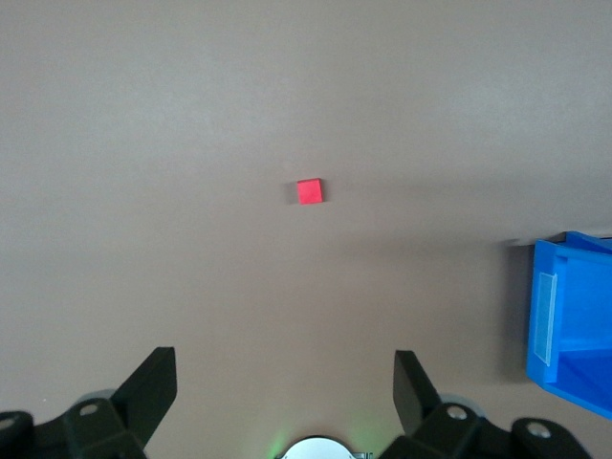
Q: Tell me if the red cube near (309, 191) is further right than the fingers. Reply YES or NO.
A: YES
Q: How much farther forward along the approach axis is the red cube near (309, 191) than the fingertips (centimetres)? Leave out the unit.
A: 43.1
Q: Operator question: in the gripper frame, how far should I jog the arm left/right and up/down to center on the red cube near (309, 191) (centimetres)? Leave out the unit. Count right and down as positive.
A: (1.0, -9.1)
